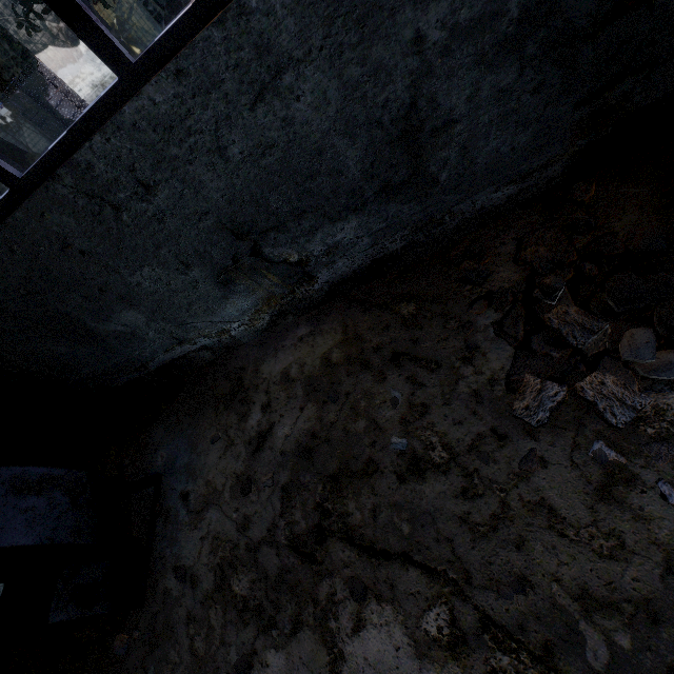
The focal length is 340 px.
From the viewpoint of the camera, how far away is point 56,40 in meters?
18.2

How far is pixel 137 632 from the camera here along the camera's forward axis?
11.5ft

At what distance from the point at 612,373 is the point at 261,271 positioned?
10.4ft

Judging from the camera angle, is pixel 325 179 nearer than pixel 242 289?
Yes

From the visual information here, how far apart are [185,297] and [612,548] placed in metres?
4.16

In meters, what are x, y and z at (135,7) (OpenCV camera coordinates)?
(-10.42, -17.00, 17.41)

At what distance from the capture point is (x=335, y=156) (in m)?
2.71

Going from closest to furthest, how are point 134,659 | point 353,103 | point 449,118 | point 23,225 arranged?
point 353,103
point 449,118
point 23,225
point 134,659

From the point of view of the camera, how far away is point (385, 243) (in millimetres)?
3529

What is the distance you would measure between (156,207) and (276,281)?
1334 mm

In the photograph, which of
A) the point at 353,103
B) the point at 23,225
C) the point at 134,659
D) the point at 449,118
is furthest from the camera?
the point at 134,659

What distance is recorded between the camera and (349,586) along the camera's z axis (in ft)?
8.75

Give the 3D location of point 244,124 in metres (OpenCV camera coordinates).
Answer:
(-0.66, -1.53, 2.43)

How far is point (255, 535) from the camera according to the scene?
3.30 metres

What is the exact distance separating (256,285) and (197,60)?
2.03 meters

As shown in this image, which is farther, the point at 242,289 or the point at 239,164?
the point at 242,289

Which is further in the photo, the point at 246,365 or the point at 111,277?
the point at 246,365

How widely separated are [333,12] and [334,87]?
1.26 ft

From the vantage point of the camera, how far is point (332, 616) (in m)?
2.65

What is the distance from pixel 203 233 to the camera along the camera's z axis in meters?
3.12

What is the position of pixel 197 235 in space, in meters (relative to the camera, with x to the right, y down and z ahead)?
(-1.30, -0.94, 3.13)

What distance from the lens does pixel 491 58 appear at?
230 cm

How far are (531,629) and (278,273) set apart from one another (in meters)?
3.48
